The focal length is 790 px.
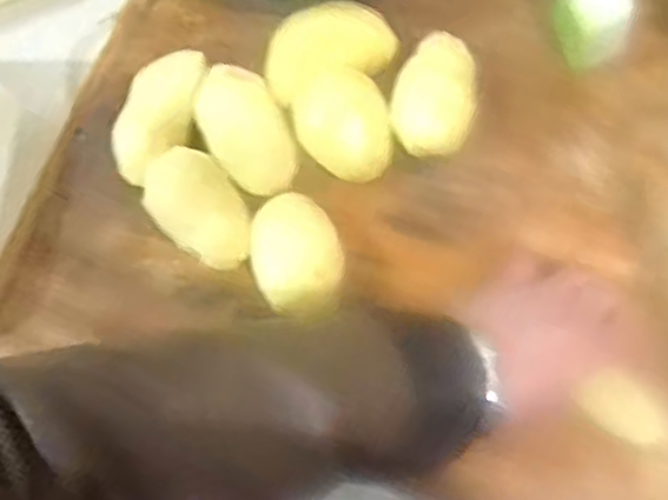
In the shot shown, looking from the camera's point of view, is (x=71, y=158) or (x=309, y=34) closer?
(x=309, y=34)

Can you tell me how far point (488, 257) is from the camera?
533mm

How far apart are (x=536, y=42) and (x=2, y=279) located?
0.40m

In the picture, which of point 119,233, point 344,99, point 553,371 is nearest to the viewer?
point 553,371

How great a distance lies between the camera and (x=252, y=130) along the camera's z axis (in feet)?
1.76

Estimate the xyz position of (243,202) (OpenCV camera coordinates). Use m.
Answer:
(-0.054, -0.029, 0.505)

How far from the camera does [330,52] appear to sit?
0.49 m

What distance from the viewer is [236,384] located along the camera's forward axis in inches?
12.58

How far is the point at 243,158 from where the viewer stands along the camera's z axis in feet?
1.75

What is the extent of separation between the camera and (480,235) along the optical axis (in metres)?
0.54

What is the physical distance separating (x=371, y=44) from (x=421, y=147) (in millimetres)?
72

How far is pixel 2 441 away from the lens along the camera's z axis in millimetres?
270

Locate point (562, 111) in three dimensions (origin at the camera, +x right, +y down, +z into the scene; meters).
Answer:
(0.157, -0.096, 0.528)

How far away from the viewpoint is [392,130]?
51.5cm

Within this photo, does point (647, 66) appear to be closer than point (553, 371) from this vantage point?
No

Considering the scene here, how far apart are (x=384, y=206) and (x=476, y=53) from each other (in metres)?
0.13

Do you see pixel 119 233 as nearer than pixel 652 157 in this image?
No

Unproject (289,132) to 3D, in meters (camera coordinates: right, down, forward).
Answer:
(-0.028, -0.077, 0.529)

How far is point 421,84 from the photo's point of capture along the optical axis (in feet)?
1.69

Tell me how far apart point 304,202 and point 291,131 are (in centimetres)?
5.3

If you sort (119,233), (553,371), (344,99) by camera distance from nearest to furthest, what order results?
1. (553,371)
2. (344,99)
3. (119,233)

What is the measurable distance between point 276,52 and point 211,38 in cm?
8.3

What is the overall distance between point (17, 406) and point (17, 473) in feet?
0.07
